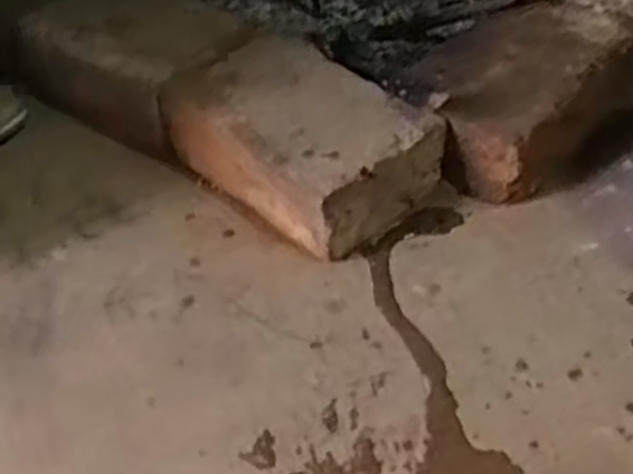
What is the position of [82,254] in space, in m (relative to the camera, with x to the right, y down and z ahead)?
(-0.241, 0.018, 0.913)

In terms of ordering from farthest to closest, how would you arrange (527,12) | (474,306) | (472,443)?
(527,12)
(474,306)
(472,443)

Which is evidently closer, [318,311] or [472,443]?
[472,443]

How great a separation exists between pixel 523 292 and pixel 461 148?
0.176 metres

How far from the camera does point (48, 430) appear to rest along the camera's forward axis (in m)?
0.739

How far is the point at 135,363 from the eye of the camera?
0.789 m

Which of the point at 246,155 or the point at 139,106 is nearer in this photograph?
the point at 246,155

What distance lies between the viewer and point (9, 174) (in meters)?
1.014

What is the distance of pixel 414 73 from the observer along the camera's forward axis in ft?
3.348

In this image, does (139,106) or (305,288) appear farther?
(139,106)

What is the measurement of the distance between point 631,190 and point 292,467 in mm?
490

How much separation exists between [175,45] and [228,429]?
0.504m

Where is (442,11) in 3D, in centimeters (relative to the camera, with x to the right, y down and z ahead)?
(17.6, -31.5, 124.4)

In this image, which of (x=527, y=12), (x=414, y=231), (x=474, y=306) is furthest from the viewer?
(x=527, y=12)

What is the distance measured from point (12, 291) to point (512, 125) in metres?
0.523

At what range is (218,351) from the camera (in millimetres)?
798

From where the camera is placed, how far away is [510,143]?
0.885m

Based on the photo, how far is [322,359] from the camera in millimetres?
793

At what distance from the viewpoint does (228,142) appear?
0.902 meters

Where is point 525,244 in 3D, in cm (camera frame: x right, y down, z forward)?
(20.6, 0.7, 88.6)

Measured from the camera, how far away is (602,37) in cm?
100.0

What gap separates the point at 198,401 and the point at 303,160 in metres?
0.253

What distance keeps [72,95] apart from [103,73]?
0.083 m
